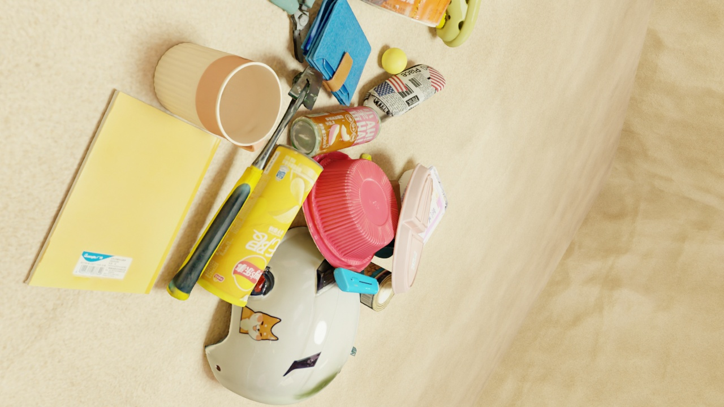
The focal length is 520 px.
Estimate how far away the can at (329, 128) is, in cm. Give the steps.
Edge pixels: (289, 141), (379, 118)
Real size parallel to the image plane ≈ 13.5 cm
Apparent size = √((379 − 289)² + (141 − 118)²) = 93 px
Depth = focal length × real size / apparent size = 520 × 13.5 / 93 = 75.5 cm
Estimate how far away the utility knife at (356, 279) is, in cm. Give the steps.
Edge pixels: (333, 276), (378, 288)
Real size parallel to the image plane ≈ 7.1 cm
Apparent size = √((378 − 333)² + (288 − 276)²) = 47 px
Depth = focal length × real size / apparent size = 520 × 7.1 / 47 = 78.6 cm
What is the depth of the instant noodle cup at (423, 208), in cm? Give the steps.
Edge pixels: (423, 165), (423, 243)
Real size parallel to the image plane ≈ 15.7 cm
Apparent size = 243 − 165 = 78 px
Depth = focal length × real size / apparent size = 520 × 15.7 / 78 = 104.7 cm
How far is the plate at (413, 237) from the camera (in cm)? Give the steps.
Edge pixels: (423, 165), (400, 293)
Real size parallel to the image plane ≈ 22.4 cm
Apparent size = √((423 − 400)² + (293 − 165)²) = 130 px
Depth = focal length × real size / apparent size = 520 × 22.4 / 130 = 89.6 cm
